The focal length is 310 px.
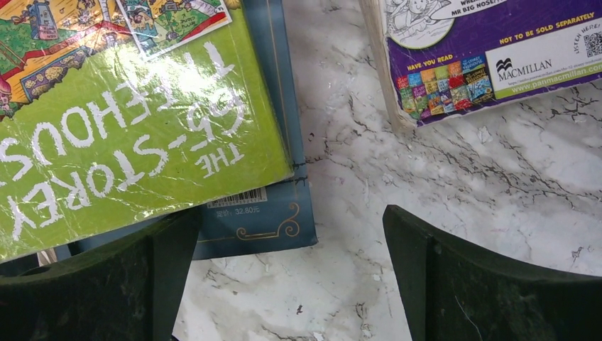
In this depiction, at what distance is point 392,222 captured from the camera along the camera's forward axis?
0.439 feet

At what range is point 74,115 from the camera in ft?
0.388

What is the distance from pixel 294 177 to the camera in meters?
0.150

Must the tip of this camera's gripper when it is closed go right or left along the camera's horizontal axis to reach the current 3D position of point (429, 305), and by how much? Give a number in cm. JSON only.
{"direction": "right", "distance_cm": 4.7}

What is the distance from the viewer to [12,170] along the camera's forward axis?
0.390 ft

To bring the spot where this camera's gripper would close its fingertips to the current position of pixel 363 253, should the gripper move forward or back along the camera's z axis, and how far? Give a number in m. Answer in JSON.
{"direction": "forward", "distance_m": 0.077}

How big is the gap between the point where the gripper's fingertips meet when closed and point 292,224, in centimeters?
0.8

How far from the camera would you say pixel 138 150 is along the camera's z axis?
0.120 meters

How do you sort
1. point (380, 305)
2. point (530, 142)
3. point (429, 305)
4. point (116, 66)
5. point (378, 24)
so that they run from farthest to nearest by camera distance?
point (380, 305), point (530, 142), point (378, 24), point (116, 66), point (429, 305)

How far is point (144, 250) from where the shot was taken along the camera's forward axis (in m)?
0.096

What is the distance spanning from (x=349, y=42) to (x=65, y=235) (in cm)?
19.1

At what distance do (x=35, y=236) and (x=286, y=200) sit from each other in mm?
103

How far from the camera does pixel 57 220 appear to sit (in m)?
0.121

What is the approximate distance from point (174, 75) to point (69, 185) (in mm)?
60

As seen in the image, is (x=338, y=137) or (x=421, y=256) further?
(x=338, y=137)

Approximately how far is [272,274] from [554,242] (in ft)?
0.648

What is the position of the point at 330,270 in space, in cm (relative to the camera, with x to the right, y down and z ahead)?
(2.0, 7.3, 23.2)

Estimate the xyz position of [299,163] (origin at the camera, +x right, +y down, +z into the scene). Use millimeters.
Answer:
(-2, -4, 149)

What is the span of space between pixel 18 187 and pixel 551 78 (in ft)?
0.864

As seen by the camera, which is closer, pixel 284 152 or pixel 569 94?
pixel 284 152

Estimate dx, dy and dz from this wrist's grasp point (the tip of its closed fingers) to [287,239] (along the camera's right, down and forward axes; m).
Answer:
(-0.001, 0.015, 0.003)

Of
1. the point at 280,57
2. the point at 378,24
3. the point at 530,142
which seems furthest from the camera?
the point at 530,142

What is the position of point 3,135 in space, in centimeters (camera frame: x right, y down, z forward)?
(-11.6, -1.4, 11.8)

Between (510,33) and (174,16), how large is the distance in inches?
6.91

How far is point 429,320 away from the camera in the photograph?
0.097 metres

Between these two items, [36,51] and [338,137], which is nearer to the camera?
[36,51]

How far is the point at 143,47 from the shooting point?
118 millimetres
